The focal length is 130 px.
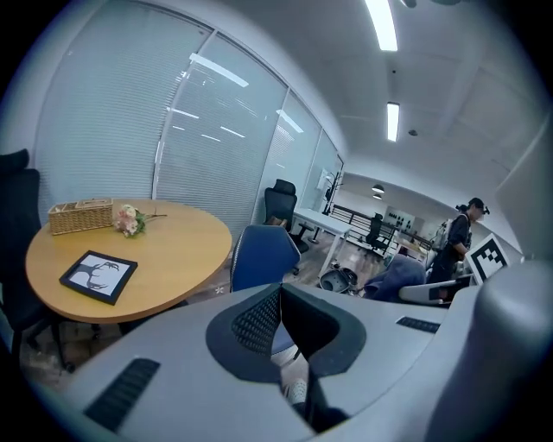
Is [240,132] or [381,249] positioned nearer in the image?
[240,132]

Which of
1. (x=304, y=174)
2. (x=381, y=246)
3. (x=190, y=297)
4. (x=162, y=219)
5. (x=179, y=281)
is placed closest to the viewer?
(x=179, y=281)

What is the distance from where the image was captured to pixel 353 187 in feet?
14.409

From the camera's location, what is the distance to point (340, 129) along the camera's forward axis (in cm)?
262.2

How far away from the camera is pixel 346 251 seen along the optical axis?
2959 millimetres

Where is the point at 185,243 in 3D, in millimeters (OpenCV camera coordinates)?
(-366, 89, 454)

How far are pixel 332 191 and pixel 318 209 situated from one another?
58.9cm

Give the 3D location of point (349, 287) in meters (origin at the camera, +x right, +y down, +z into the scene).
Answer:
(0.942, 0.884, 1.479)

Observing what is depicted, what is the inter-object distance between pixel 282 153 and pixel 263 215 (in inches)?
34.04

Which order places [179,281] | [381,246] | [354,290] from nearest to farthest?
[179,281] < [354,290] < [381,246]

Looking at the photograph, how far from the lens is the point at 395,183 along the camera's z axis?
289.4cm

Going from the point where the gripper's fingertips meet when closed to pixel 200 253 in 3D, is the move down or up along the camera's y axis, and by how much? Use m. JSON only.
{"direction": "down", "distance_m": 0.066}

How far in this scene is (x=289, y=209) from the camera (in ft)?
5.728

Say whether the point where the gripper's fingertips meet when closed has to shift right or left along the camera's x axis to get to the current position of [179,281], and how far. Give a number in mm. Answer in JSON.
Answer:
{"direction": "left", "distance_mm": 271}

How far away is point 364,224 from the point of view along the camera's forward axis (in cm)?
355.2

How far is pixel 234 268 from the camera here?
0.552m

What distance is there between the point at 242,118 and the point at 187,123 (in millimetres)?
514

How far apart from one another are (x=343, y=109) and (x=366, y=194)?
3.361m

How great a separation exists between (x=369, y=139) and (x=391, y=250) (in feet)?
11.102

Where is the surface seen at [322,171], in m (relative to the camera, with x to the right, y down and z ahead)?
(0.970, -1.062, 2.629)

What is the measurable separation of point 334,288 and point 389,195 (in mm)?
4750

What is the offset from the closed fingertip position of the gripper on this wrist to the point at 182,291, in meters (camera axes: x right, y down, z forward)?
(-0.245, 0.124, 0.152)

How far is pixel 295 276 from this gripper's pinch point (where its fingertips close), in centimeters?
164.7

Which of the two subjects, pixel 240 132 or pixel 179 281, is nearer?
pixel 179 281

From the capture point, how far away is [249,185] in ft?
4.599

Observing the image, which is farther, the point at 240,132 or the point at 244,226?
the point at 244,226

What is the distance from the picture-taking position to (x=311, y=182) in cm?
243.7
